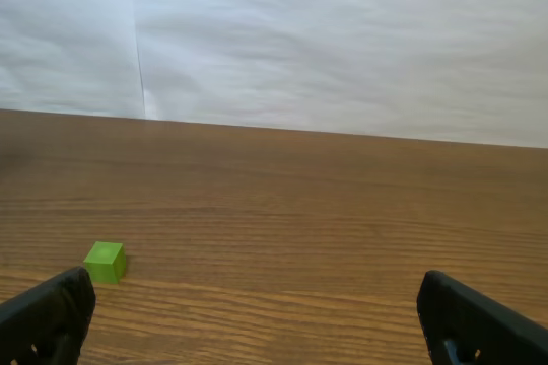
Right or left: which way to slide the gripper toward the green cube? Left
What depth would a depth sensor at the camera report for the green cube? About 12.0 inches
